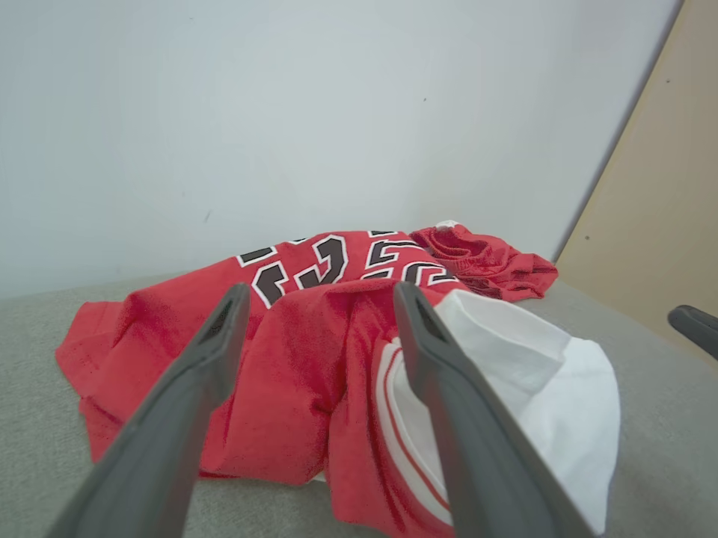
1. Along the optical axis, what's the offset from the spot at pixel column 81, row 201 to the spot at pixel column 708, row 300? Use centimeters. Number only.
51.0
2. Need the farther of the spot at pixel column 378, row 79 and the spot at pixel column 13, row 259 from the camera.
spot at pixel column 378, row 79
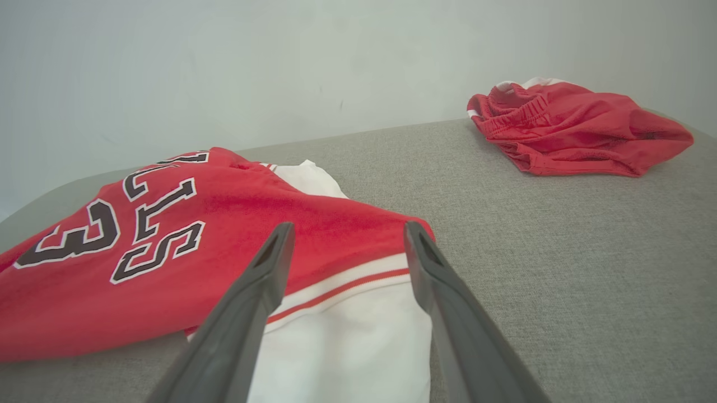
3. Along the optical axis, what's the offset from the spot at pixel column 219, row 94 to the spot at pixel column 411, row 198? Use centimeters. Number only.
-29.1
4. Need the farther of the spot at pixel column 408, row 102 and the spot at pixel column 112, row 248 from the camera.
spot at pixel column 408, row 102
